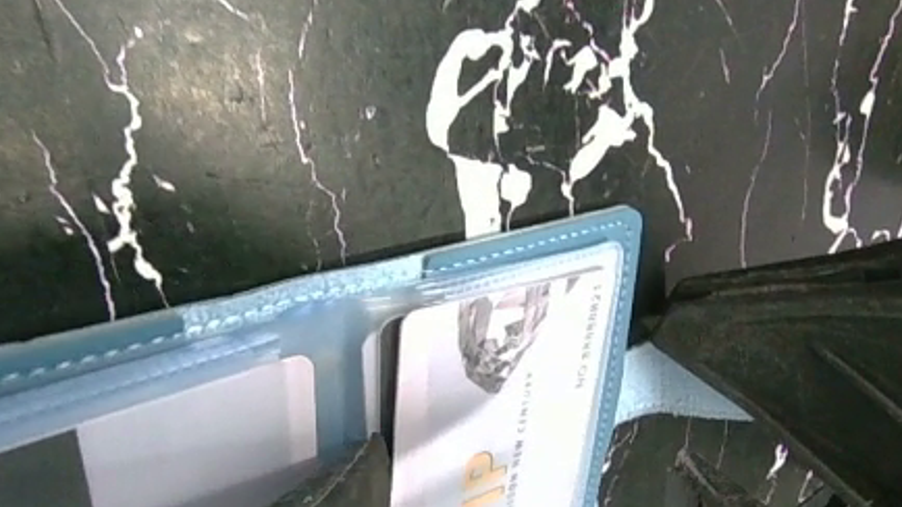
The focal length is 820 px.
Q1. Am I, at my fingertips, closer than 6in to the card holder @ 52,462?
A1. Yes

